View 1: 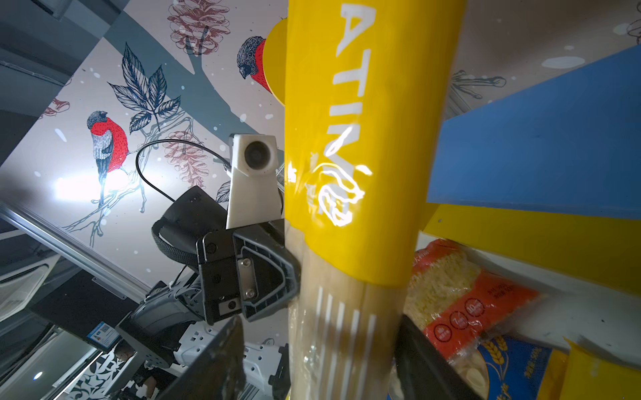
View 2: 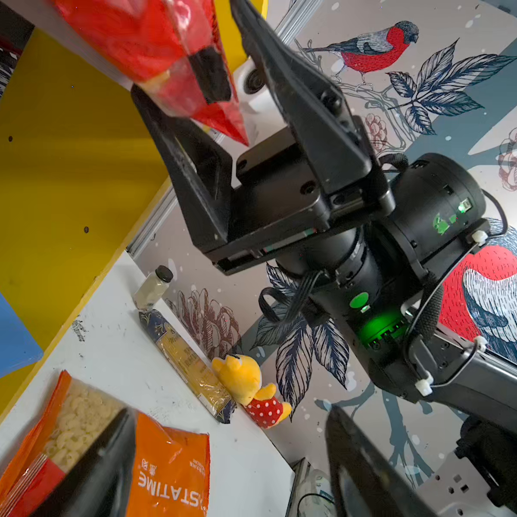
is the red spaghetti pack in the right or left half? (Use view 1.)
right
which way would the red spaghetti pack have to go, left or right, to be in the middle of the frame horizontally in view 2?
right
